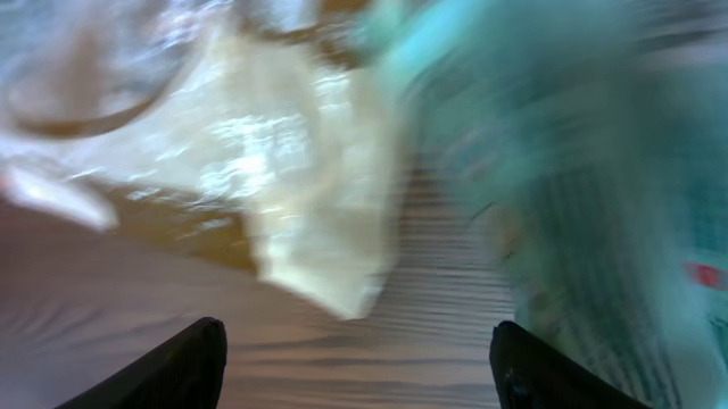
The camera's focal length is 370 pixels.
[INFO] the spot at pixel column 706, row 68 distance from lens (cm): 8.2
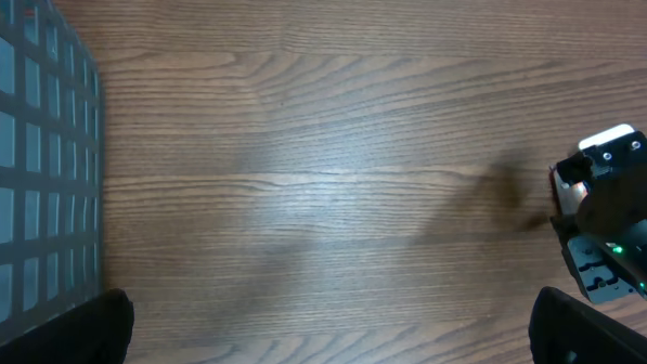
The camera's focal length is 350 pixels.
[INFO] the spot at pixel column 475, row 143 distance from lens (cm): 38.6
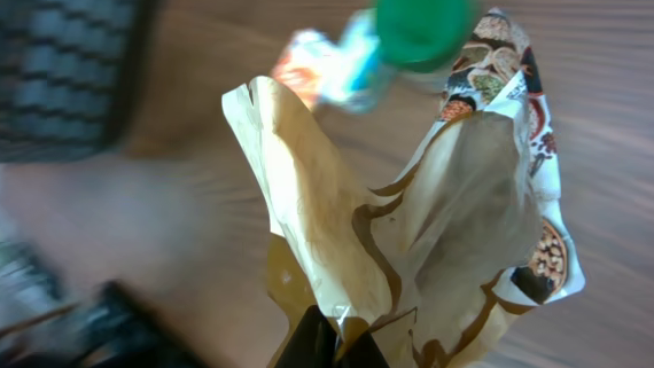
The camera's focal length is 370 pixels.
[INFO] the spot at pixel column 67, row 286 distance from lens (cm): 58.4
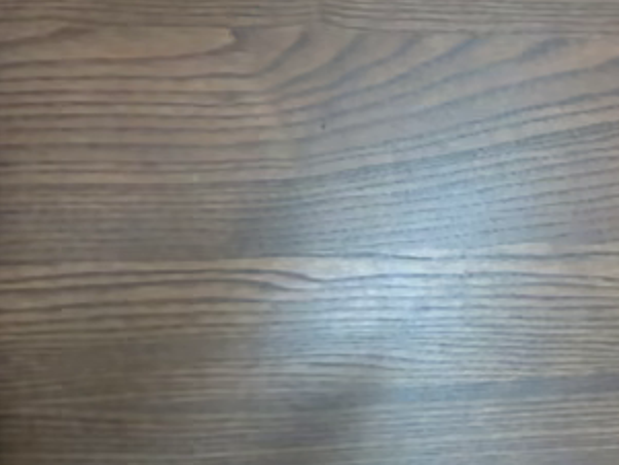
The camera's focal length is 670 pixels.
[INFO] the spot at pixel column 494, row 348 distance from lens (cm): 34.7
